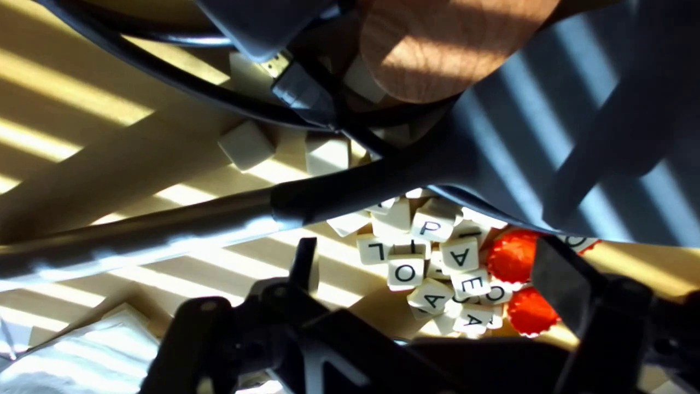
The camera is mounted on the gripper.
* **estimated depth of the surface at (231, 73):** 0.16 m
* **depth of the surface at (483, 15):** 0.13 m
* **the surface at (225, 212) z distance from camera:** 0.16 m
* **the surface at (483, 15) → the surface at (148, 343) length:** 0.23 m
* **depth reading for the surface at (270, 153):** 0.18 m
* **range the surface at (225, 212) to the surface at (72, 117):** 0.08 m
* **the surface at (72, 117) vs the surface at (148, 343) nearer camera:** the surface at (72, 117)
